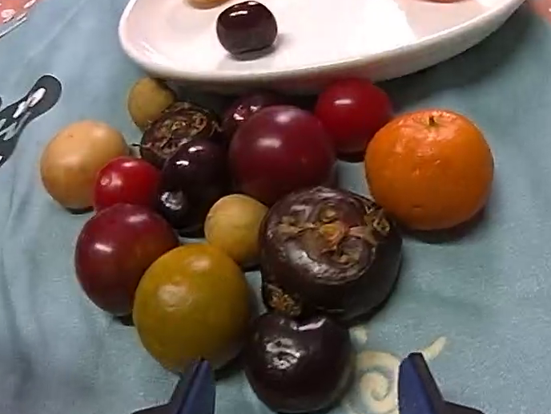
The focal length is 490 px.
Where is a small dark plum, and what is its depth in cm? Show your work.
Pixel: (299, 373)
Opposite edges: (241, 359), (352, 371)
Size in pixels = √((352 − 241)² + (371 − 359)²) = 112 px
Physical size ≈ 3.2 cm
Depth = focal length × physical size ÷ size in pixels = 490 × 3.2 ÷ 112 = 14.0 cm
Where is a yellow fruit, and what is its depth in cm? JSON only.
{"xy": [192, 306], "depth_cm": 14.0}
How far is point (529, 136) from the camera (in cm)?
18.8
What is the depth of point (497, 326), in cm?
14.5
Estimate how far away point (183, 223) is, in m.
0.18
